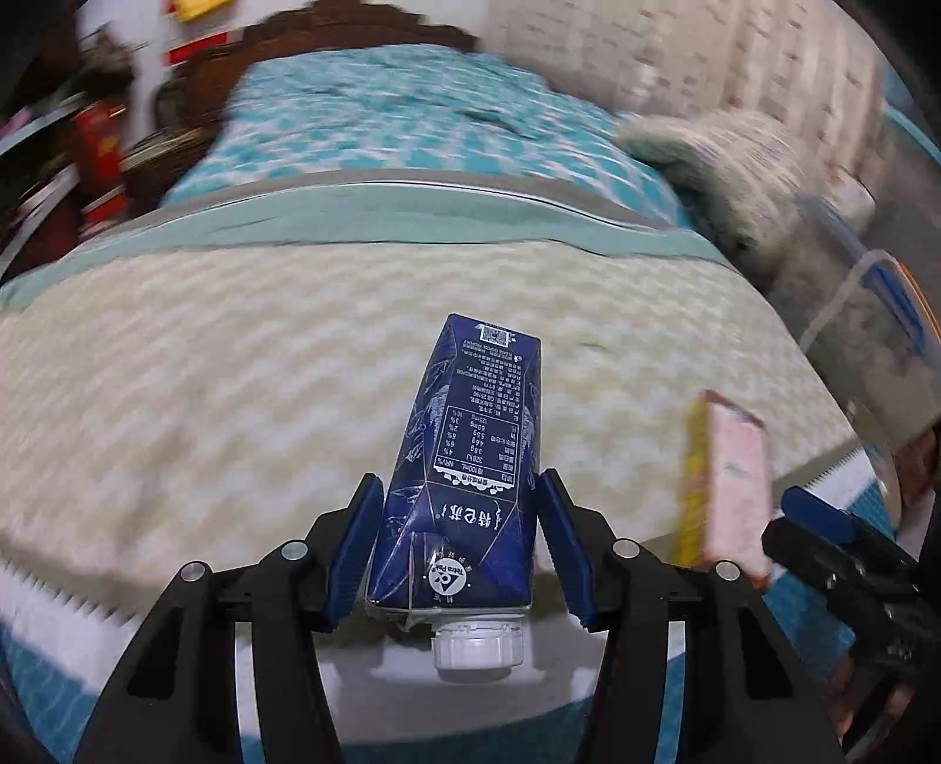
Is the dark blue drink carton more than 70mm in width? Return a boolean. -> False
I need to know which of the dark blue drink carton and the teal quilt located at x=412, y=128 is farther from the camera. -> The teal quilt is the farther one.
